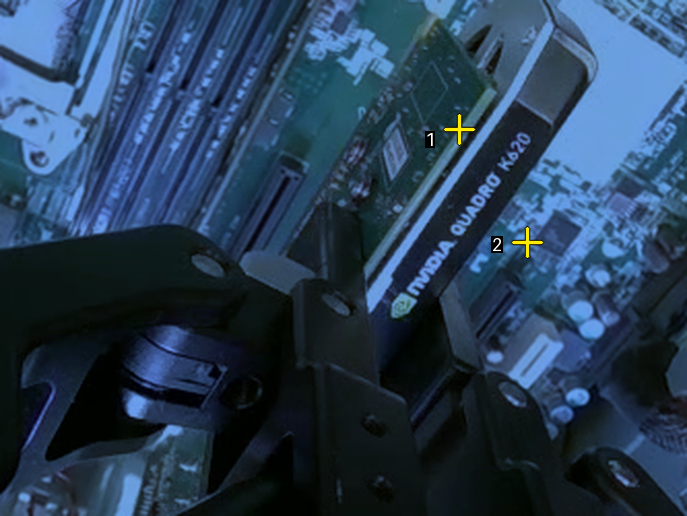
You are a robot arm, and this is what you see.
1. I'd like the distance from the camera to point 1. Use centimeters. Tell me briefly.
Approximately 12.4 cm.
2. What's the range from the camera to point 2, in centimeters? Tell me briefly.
Roughly 26.7 cm.
